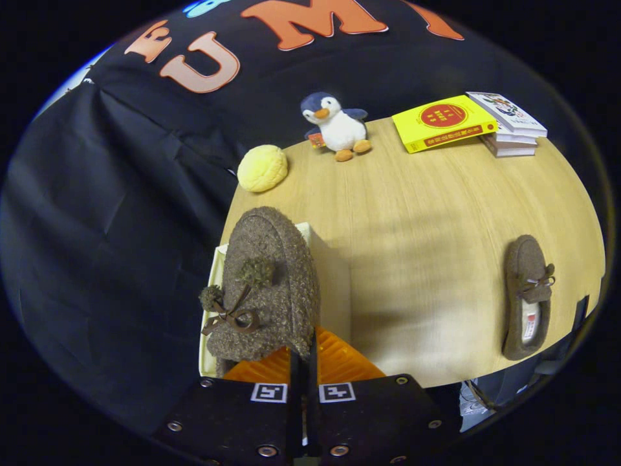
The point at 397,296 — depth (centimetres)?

31.6

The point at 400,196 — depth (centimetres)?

40.7

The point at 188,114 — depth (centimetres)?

67.2

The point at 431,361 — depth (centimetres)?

23.0

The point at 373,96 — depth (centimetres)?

51.7

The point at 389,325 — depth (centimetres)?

29.5

